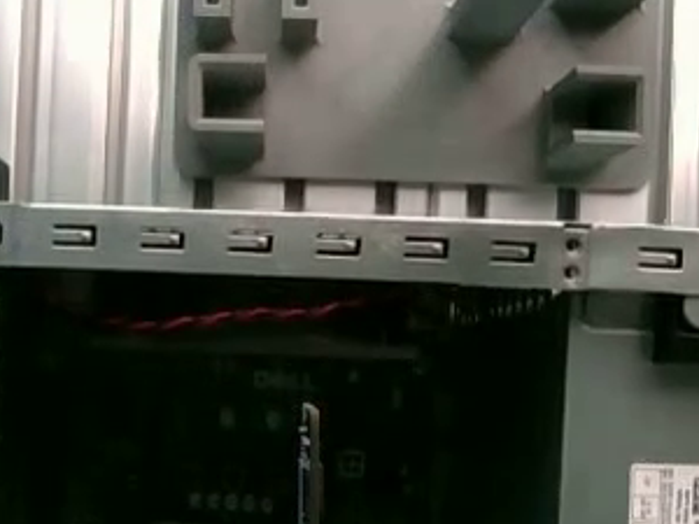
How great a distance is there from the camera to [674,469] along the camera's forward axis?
0.822 ft

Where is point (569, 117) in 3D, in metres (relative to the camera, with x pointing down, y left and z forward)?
(-0.059, -0.091, 0.408)

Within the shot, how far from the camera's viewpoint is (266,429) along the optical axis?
377 millimetres

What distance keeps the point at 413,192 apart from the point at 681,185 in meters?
0.117

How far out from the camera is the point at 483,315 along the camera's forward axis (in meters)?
0.346

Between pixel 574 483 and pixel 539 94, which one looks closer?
pixel 574 483

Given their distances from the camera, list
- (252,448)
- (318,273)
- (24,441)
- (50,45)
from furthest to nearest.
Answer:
(50,45) > (252,448) > (24,441) > (318,273)

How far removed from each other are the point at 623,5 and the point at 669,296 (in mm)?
207

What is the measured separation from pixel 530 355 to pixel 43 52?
0.252 metres

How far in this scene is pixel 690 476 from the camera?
251mm

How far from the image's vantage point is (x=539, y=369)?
276 millimetres

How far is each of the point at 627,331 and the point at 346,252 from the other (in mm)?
79

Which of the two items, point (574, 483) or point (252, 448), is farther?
point (252, 448)

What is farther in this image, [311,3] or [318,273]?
[311,3]

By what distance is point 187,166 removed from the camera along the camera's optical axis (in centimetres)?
40.0

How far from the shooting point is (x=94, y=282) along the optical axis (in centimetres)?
24.7

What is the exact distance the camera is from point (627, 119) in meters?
0.387

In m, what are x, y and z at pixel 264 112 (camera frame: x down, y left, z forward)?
(-0.063, 0.037, 0.405)

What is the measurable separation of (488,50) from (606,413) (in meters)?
0.212

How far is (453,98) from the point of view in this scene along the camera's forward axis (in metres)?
0.414

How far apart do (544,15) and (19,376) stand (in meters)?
0.268

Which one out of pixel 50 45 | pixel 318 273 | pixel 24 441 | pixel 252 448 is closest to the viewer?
pixel 318 273

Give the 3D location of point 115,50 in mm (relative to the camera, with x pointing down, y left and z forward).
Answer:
(-92, 102, 406)
